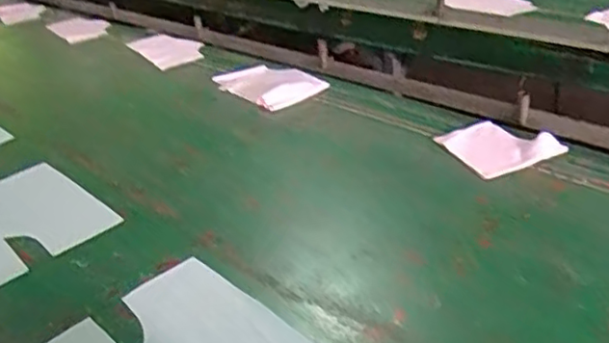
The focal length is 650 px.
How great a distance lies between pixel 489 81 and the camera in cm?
170.9

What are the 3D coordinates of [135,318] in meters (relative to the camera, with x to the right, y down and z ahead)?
(-0.225, 0.196, 0.860)

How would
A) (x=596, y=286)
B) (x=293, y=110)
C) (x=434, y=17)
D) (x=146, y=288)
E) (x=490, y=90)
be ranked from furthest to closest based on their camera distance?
(x=434, y=17) > (x=490, y=90) > (x=293, y=110) > (x=146, y=288) > (x=596, y=286)

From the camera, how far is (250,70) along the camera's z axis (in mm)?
1653

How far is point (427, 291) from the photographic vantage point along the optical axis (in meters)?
0.82

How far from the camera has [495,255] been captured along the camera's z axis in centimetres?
88.3

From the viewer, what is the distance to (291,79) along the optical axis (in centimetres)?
156.9

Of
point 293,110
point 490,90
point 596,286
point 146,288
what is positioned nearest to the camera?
point 596,286

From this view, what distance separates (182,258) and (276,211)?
154 mm

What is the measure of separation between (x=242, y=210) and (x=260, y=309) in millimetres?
192

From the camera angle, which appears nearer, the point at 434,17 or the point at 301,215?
the point at 301,215

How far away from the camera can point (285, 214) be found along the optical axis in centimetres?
96.6

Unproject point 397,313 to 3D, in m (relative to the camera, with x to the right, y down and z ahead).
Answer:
(0.116, 0.177, 0.804)

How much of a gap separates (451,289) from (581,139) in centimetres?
51.1

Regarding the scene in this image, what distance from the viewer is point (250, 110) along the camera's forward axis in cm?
142.4

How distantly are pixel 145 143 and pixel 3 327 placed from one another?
460mm

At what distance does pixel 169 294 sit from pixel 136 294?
47mm

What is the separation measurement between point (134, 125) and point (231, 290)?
0.51 meters

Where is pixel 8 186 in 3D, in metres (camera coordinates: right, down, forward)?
(-0.560, 0.028, 1.219)

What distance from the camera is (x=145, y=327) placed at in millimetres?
840

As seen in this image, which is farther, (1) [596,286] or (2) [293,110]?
(2) [293,110]

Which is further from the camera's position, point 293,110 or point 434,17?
point 434,17

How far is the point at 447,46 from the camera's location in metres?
1.88
